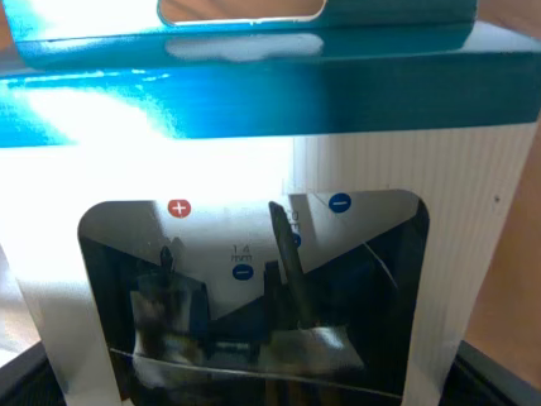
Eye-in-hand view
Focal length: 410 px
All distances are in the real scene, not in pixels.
Query: Work out how far the point at (x=510, y=251) is from the point at (x=444, y=347). Round it.
Result: Around 0.30 metres.
Query: Which is further into the scene, the point at (x=336, y=309) or the point at (x=510, y=251)?
Result: The point at (x=510, y=251).
Query: What's the depth to the point at (x=312, y=401)? Round it.
Result: Around 0.08 metres.
Query: Does the point at (x=312, y=90) fall at a range of less than 0.12 metres from the camera? Write 1 for yes and 0 for no.
Result: 1
Query: Under 0.56 metres from the camera, the point at (x=24, y=343)? Write 1 for yes and 0 for no.
Result: 1
